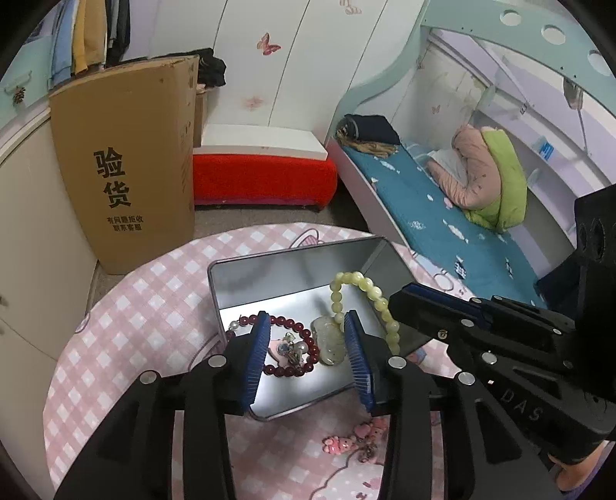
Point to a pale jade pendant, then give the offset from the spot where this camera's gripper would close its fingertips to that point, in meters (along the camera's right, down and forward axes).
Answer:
(327,342), offset (0.015, 0.034, 0.053)

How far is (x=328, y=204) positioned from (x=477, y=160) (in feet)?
3.28

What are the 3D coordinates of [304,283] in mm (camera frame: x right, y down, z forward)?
(-4, 22, 206)

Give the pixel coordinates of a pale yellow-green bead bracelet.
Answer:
(370,292)

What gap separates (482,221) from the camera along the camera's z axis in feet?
3.74

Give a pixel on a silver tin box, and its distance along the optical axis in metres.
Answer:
(270, 273), 0.169 metres

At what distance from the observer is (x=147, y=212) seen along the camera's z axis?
66.6 centimetres

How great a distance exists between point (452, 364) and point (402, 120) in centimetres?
167.3

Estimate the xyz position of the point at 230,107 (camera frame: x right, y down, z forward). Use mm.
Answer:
(-438, -840, 1086)

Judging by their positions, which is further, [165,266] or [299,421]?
[165,266]

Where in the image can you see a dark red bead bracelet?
(304, 339)

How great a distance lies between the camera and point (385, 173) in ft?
3.71

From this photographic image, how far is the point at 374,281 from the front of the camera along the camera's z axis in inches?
8.52

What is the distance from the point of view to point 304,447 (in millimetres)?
133

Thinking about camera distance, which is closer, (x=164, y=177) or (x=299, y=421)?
(x=299, y=421)

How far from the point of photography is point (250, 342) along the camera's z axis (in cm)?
9.3

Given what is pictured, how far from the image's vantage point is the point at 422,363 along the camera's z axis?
0.20 meters

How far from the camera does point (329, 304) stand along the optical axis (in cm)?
21.8

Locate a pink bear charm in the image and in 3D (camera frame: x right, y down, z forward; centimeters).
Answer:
(344, 444), at (2.7, 14.1, 13.8)

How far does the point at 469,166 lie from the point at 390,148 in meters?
0.50

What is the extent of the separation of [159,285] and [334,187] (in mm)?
1239

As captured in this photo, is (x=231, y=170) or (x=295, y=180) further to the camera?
(x=295, y=180)

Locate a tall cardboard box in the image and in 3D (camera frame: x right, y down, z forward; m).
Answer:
[127,162], at (-0.531, -0.280, 0.503)
